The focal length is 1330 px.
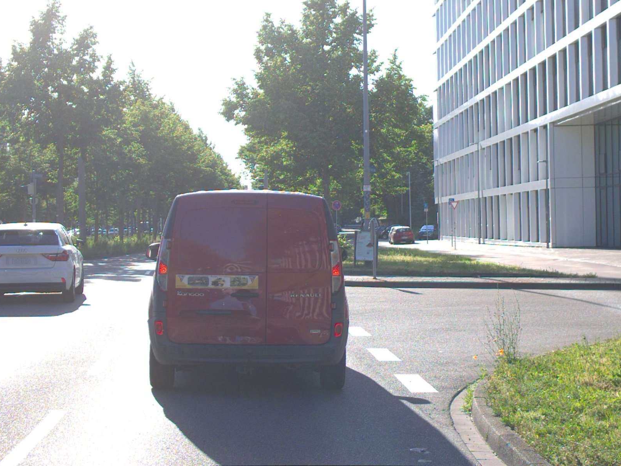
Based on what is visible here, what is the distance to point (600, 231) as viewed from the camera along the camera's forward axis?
228ft

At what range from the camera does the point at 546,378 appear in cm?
1147

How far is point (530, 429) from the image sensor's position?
888 centimetres

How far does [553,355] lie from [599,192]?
186 feet

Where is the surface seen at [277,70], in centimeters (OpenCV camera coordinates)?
(-137, -667, 5495)

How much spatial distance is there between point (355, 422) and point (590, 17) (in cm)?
5696

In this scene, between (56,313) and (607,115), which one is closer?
(56,313)

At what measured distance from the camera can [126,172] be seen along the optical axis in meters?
63.2

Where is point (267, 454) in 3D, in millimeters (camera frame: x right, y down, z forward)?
(-278, 1426, 8620)

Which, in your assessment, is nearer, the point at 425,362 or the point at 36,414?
the point at 36,414

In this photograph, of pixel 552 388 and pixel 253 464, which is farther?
pixel 552 388

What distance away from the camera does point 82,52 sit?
53835 millimetres

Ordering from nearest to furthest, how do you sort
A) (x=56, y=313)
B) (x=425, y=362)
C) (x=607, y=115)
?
1. (x=425, y=362)
2. (x=56, y=313)
3. (x=607, y=115)

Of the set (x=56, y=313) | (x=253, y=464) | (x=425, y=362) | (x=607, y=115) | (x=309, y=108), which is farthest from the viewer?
(x=607, y=115)

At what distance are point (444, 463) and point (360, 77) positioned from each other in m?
47.3

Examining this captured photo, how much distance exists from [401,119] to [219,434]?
45664 mm

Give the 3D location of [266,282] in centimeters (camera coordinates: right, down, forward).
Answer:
(-37, 41, 1099)

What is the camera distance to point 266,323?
11.0 metres

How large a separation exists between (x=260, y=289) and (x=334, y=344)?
76 centimetres

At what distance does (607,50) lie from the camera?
2334 inches

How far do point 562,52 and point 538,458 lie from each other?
208 feet

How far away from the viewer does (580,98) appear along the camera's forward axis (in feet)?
212

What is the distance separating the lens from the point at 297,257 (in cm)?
1104
